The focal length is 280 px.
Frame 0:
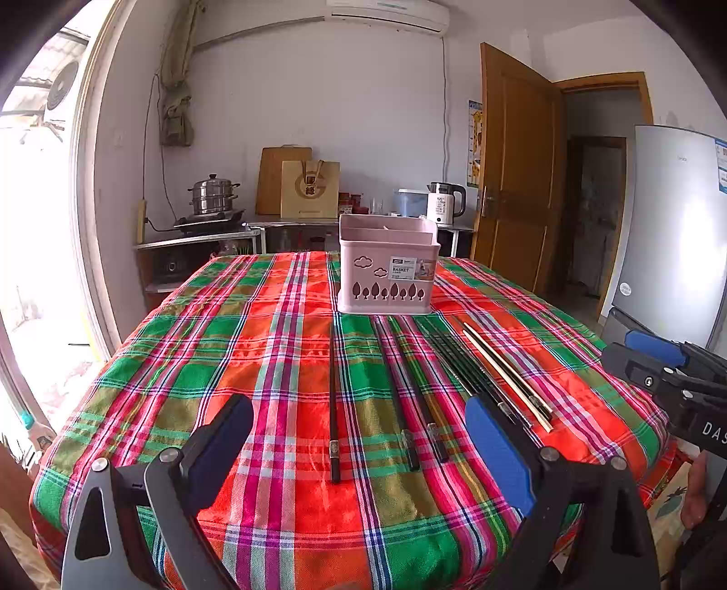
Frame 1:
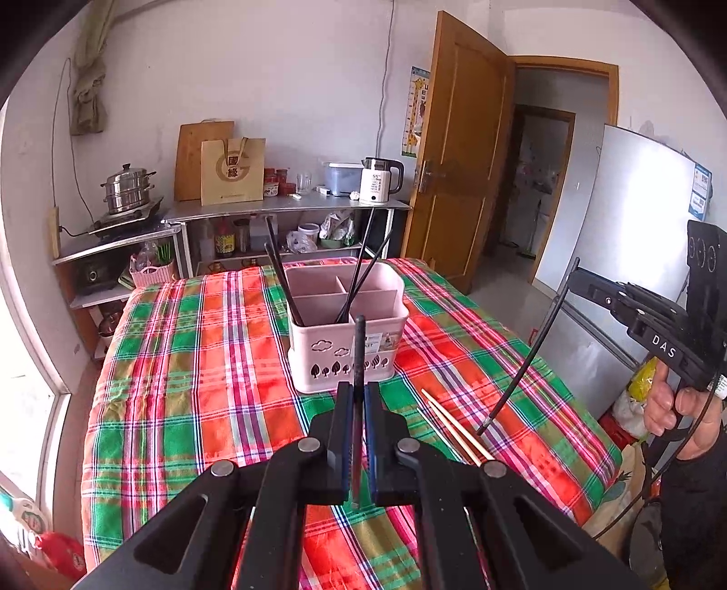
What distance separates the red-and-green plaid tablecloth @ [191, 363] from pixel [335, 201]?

I get 117.5 centimetres.

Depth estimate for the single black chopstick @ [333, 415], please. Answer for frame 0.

It's 23.5 centimetres away.

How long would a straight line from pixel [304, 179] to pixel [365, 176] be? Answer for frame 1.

It comes to 37.4 centimetres.

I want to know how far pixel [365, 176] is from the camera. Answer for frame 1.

It's 124.6 centimetres away.

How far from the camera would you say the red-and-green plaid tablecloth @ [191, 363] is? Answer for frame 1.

That's 36.9 centimetres.

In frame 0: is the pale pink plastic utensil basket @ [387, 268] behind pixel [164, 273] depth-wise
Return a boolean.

False

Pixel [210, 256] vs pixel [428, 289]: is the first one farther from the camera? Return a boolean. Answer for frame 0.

True

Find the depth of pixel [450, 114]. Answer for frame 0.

The depth is 148.6 centimetres.

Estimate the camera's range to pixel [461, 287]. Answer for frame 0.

About 55.4 centimetres from the camera.

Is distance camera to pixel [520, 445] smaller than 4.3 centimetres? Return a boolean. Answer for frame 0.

False

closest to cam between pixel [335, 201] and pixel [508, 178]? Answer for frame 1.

It looks like pixel [335, 201] is nearer.

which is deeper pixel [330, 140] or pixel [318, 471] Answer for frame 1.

I think pixel [330, 140].

